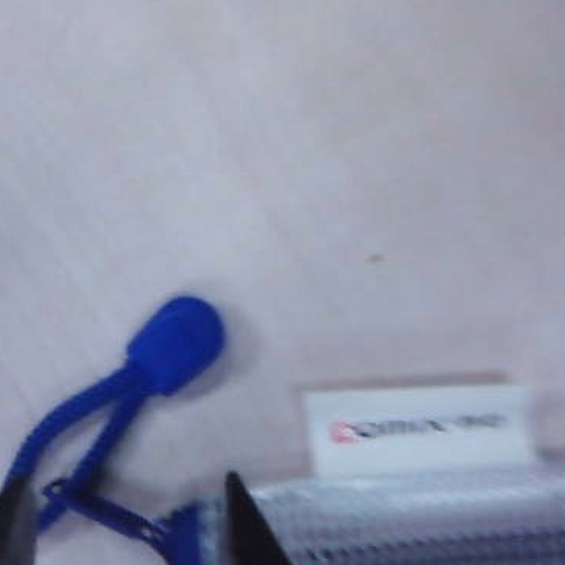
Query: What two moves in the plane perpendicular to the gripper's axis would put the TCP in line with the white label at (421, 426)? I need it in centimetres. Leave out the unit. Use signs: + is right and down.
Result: 5, 2
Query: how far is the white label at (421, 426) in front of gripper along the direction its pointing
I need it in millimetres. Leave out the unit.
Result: 31
